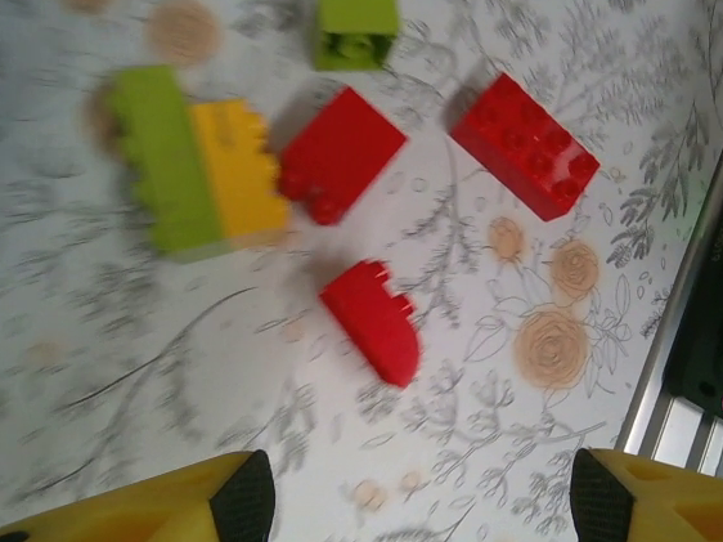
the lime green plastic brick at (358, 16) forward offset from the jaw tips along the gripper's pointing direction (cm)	14.9
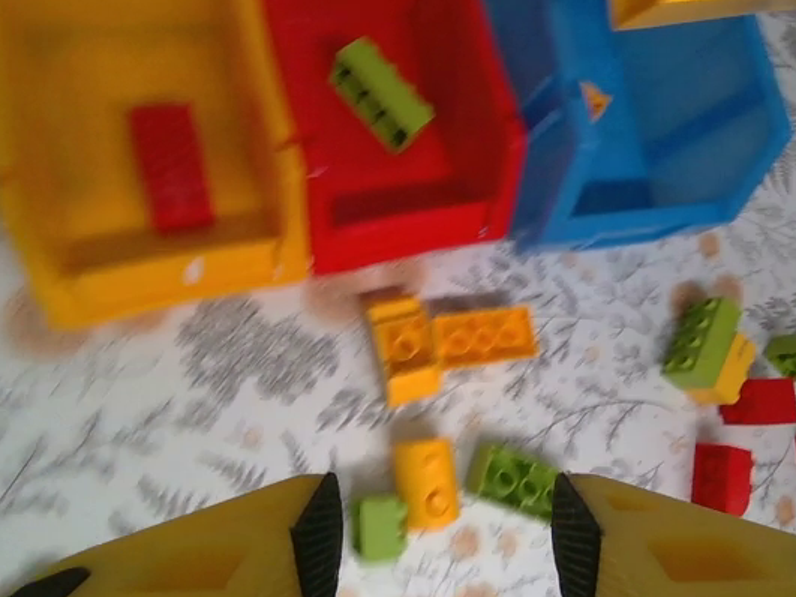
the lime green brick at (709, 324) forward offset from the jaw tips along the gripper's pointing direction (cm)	27.6
